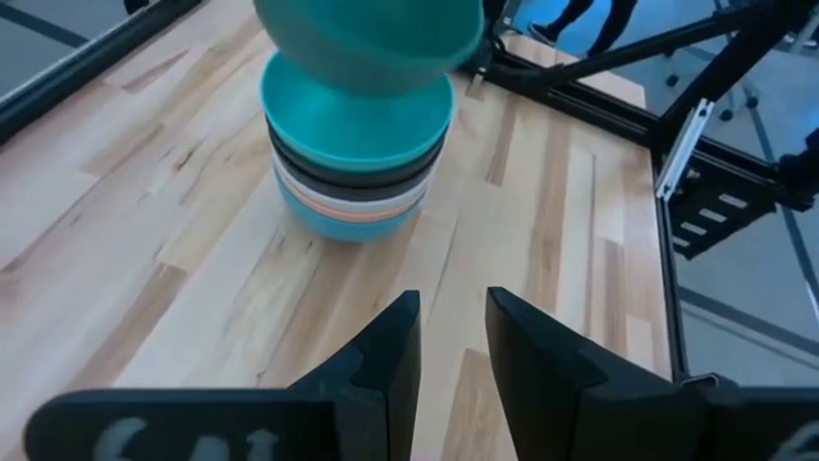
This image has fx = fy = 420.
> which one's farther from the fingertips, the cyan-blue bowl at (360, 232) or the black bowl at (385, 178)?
cyan-blue bowl
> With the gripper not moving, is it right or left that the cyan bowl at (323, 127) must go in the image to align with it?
right
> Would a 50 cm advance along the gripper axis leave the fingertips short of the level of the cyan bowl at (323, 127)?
no
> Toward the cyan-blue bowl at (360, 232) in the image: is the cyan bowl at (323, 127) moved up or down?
down
